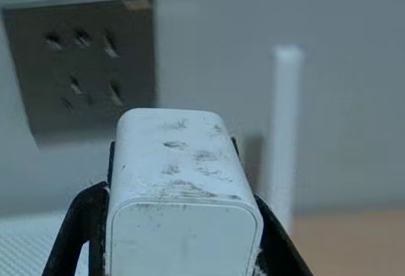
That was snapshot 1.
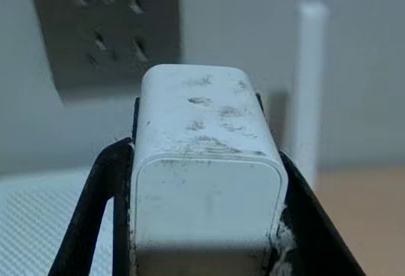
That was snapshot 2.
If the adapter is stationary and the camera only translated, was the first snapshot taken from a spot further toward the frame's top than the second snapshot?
Yes.

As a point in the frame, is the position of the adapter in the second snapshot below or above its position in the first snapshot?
Above.

